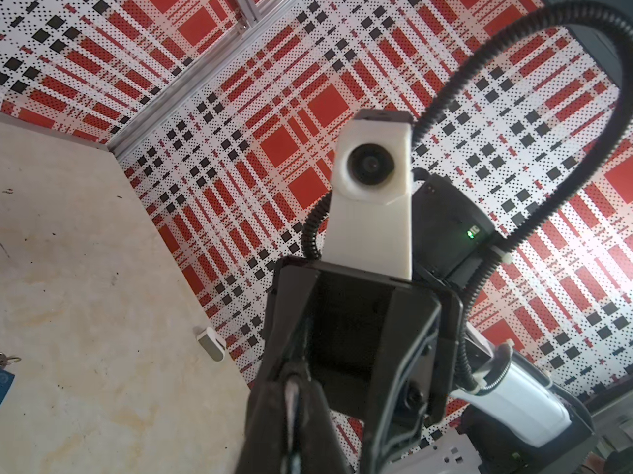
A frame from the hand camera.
Has the surface at column 512, row 310 got more than 14 inches of space between it and the camera? (Y/N)

Y

Tell me the distance between the camera and the surface at column 354, row 153.

approx. 5.9 inches

Depth estimate for the surface at column 407, row 166, please.

approx. 5.8 inches

Estimate the distance between the camera and the surface at column 212, row 393.

approx. 23.7 inches

